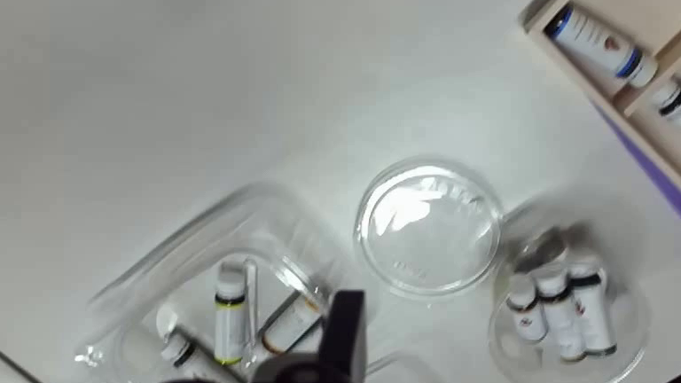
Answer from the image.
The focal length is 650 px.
<question>Find the distance between the point at (175, 321) and the camera. (Unit: inches) Answer in JSON.</question>
<answer>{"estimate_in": 22.3}</answer>
<question>Let me know the depth of the point at (611, 346). (Unit: inches) Answer in JSON.</question>
<answer>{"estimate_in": 18.1}</answer>
<question>What's the distance from my viewpoint to the point at (586, 97)? (Unit: inches) Answer in JSON.</question>
<answer>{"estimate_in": 18.2}</answer>
<question>What is the depth value of the point at (41, 108)? (Unit: inches) Answer in JSON.</question>
<answer>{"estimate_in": 20.3}</answer>
